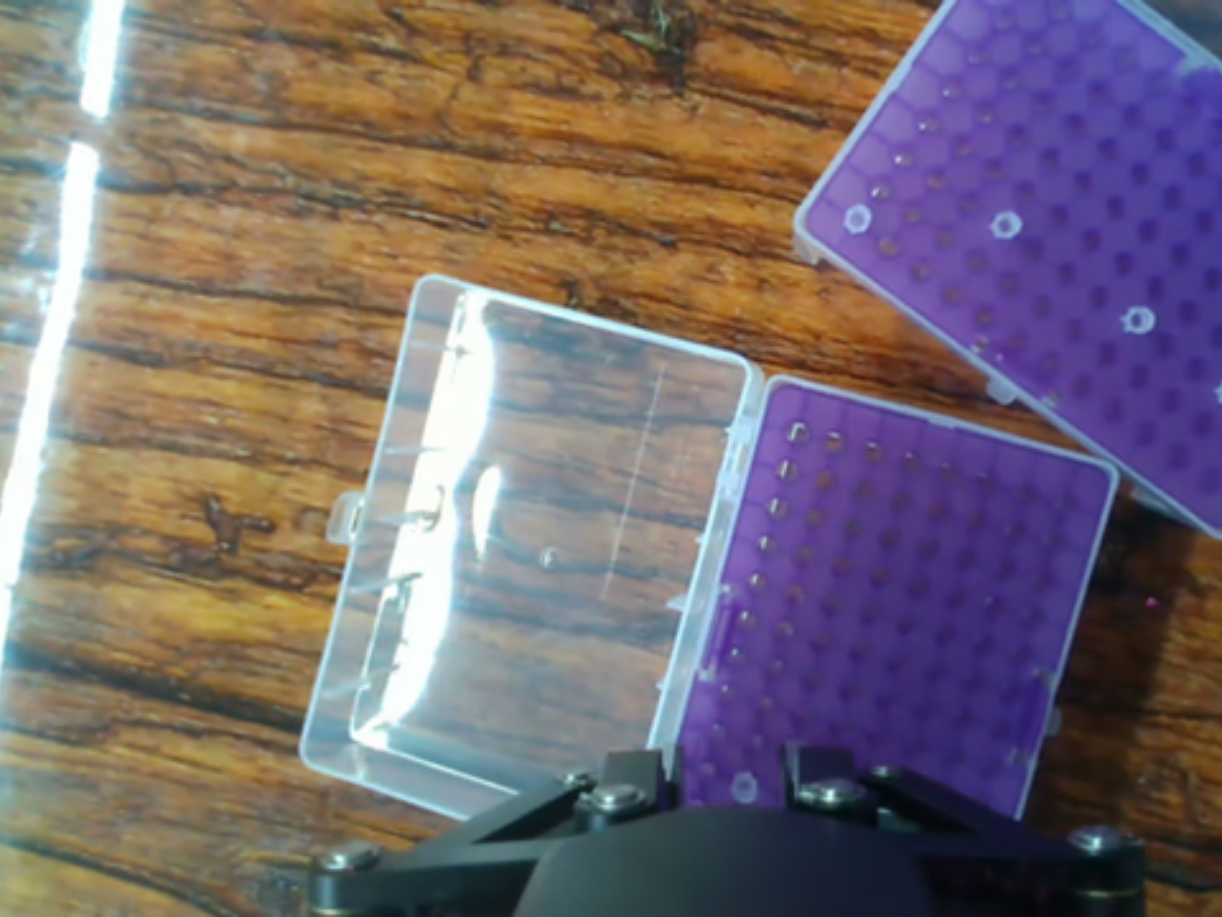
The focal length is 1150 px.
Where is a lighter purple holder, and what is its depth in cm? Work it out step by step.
Pixel: (917, 612)
Opposite edges: (720, 585), (1060, 674)
Size in the image = √((1060 - 720)² + (674 - 585)²) = 351 px
True size ≈ 7.9 cm
Distance = focal length · true size / size in the image = 1150 · 7.9 / 351 = 25.9 cm
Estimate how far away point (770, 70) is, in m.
0.295
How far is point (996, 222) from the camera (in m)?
0.250
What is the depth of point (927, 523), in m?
0.258
